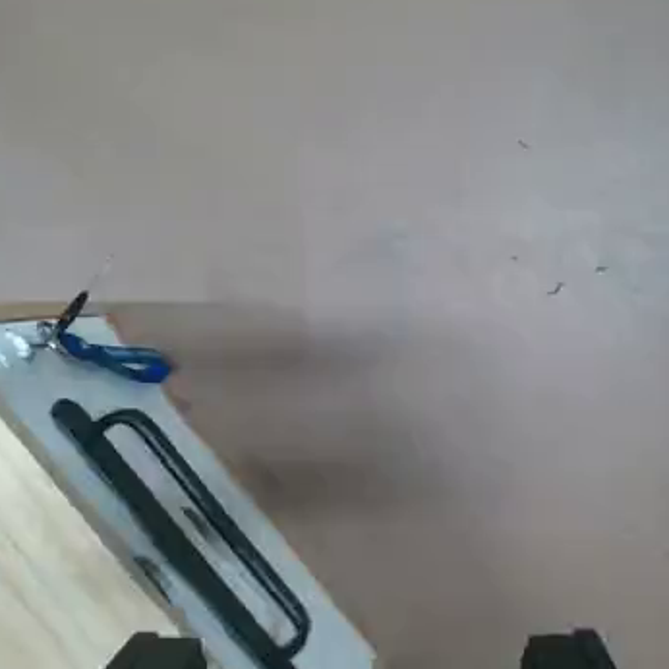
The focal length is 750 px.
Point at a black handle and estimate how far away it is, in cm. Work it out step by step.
Pixel: (87, 434)
Opposite edges: (167, 557), (224, 511)
Apparent size = sqrt((224 - 167)^2 + (557 - 511)^2) = 73 px
Physical size: about 3.9 cm
Distance from the camera = focal length * physical size / apparent size = 750 * 3.9 / 73 = 40.1 cm
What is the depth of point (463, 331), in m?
0.542
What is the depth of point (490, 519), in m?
0.565
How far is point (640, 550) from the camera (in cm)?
56.8
